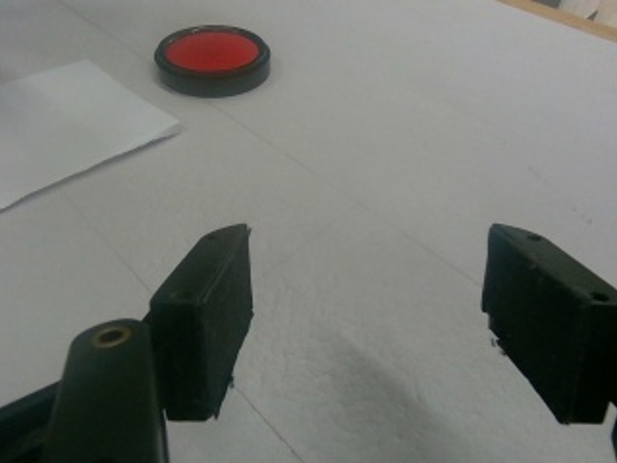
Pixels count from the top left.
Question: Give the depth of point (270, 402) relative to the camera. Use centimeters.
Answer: 13.0

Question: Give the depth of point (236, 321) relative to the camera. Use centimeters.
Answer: 8.5

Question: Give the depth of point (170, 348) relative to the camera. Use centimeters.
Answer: 6.8

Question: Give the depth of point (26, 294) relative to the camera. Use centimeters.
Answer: 15.4

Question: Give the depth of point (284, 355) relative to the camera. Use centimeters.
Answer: 14.0

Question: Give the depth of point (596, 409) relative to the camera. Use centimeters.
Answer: 6.8

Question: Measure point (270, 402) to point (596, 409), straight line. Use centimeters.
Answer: 8.9

